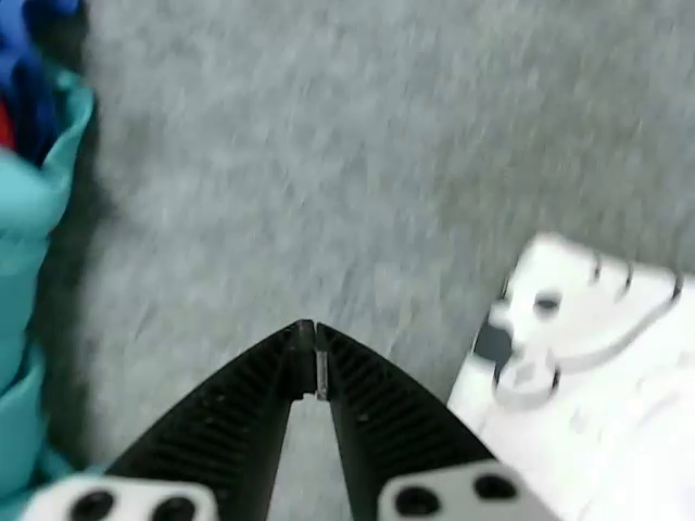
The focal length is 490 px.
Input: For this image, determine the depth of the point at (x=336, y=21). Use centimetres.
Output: Maybe 19.2 centimetres.
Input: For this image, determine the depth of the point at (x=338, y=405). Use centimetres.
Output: Maybe 10.3 centimetres.
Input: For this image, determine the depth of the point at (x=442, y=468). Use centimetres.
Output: Maybe 8.0 centimetres.
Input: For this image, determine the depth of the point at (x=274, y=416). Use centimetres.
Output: Maybe 10.1 centimetres.
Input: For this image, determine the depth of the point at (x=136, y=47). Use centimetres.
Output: Maybe 19.0 centimetres.
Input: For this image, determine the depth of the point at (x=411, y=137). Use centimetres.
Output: Maybe 20.1 centimetres.
